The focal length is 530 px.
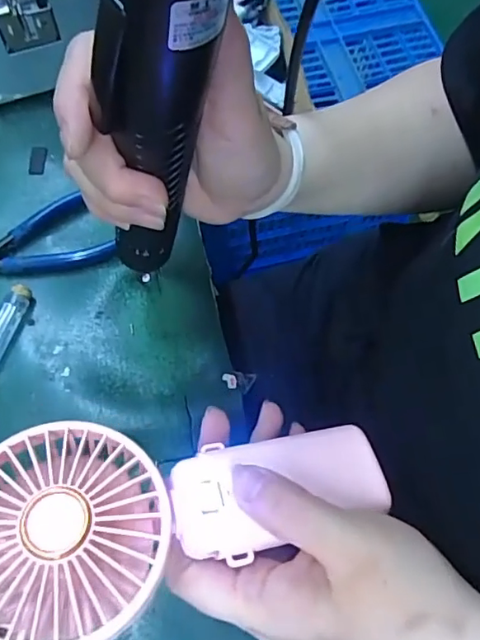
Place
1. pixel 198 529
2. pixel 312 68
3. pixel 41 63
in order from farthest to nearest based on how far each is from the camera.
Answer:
1. pixel 312 68
2. pixel 41 63
3. pixel 198 529

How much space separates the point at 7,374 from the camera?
0.326 m

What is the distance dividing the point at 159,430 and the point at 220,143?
0.174m

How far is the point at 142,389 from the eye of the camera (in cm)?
33.1

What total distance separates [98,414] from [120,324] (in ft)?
0.203

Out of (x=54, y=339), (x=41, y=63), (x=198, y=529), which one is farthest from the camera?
(x=41, y=63)

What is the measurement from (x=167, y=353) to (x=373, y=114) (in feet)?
0.643

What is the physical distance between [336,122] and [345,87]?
0.646 meters

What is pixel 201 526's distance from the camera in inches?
8.93

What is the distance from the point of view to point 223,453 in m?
0.245

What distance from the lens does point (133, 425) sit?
1.039 feet

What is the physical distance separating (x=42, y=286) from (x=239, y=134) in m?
0.188

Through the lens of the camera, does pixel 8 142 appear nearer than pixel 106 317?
No

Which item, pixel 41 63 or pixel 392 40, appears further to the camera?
pixel 392 40

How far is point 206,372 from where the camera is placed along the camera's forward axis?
1.114 feet

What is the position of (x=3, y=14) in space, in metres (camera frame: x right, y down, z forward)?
(-0.152, -0.196, 0.327)

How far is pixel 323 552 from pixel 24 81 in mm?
367

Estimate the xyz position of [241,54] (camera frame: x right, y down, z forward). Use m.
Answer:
(0.000, -0.102, 0.202)

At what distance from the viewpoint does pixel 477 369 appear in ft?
0.791

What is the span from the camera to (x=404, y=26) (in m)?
0.922

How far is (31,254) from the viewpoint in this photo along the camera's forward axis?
356 mm

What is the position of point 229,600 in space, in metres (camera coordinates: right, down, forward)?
(-0.005, 0.114, 0.219)

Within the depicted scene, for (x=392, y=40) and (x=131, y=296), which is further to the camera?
(x=392, y=40)
